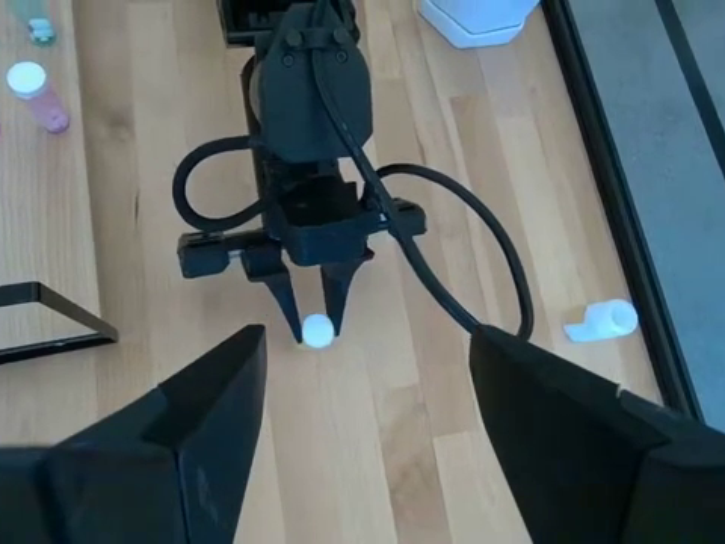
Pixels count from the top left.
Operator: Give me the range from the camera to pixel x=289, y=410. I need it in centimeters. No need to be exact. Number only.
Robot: 42
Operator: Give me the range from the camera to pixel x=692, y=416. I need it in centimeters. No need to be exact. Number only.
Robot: 50
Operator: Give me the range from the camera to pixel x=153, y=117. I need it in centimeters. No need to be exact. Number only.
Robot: 46
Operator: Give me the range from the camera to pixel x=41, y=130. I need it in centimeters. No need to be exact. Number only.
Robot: 39
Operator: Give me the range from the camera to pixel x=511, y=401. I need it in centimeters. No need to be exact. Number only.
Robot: 9
